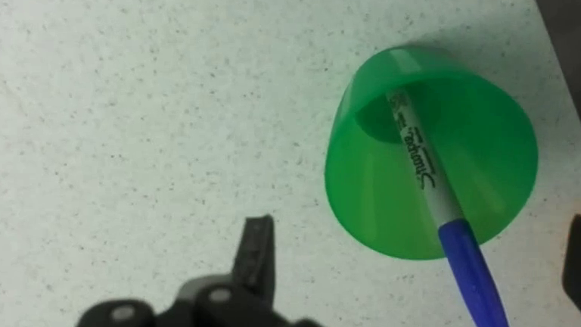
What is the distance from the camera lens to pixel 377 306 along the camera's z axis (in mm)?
337

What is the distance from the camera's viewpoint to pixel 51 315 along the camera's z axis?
1.141ft

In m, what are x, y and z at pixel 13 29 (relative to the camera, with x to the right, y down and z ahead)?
(-0.128, -0.062, 0.264)

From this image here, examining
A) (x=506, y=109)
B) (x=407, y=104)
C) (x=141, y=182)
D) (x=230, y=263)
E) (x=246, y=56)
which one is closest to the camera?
(x=506, y=109)

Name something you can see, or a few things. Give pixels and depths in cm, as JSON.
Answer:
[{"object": "Sharpie marker", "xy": [453, 226], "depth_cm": 18.3}]

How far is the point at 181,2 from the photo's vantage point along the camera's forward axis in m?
0.255

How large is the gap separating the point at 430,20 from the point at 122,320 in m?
0.201

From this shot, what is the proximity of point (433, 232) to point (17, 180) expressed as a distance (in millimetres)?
222

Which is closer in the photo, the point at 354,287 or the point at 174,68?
the point at 174,68

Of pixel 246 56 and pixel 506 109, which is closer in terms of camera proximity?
pixel 506 109

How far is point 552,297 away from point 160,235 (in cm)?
23.7

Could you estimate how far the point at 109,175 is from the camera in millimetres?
300

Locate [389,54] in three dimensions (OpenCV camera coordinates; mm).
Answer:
(44, -48, 242)

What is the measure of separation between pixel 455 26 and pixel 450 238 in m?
0.118

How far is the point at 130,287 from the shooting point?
1.101 ft

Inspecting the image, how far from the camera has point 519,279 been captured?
12.76 inches

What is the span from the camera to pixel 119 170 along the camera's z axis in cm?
29.8

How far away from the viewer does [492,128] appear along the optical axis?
0.204 m
